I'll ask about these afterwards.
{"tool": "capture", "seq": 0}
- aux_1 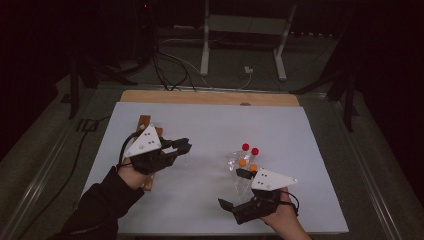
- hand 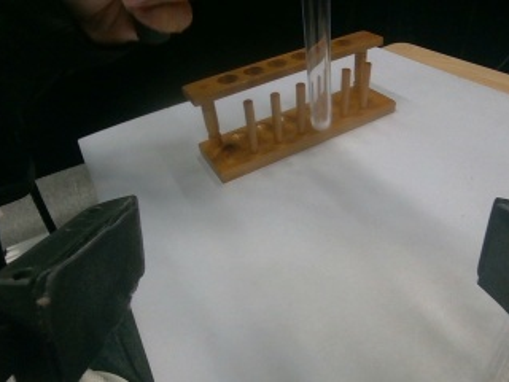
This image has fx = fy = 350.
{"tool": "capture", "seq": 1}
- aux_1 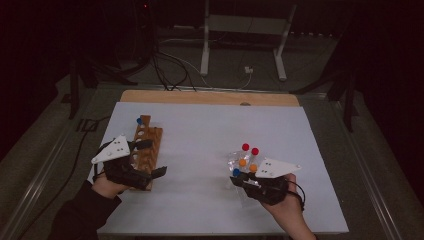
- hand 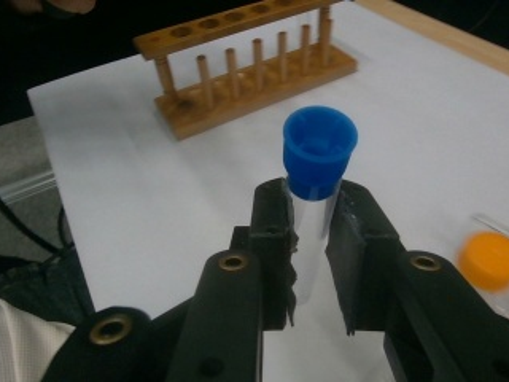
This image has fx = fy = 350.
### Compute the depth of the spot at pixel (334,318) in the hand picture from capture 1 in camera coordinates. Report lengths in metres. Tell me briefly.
Roughly 0.230 metres from the viewpoint.

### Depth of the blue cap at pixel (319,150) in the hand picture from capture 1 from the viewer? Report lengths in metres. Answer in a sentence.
It's roughly 0.067 metres from the lens.

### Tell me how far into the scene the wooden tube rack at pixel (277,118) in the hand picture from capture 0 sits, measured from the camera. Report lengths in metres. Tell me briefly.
Maybe 0.361 metres.

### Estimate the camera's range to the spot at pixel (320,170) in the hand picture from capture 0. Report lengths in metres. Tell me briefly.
Roughly 0.360 metres.

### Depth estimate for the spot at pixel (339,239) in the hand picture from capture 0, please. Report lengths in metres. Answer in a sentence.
It's about 0.287 metres away.

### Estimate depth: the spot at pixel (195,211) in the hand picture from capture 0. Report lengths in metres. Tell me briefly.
Approximately 0.339 metres.

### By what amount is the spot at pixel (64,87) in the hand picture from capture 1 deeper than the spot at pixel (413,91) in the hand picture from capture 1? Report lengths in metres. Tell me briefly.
Around 0.060 metres, I think.

